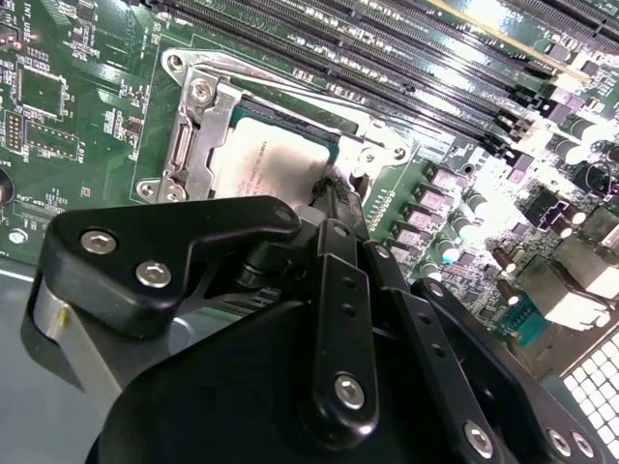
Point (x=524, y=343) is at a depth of 21.0 centimeters.
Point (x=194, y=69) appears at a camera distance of 13.8 centimeters.
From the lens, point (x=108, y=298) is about 6.9 centimeters away.
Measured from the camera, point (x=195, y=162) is 15.6 centimeters away.
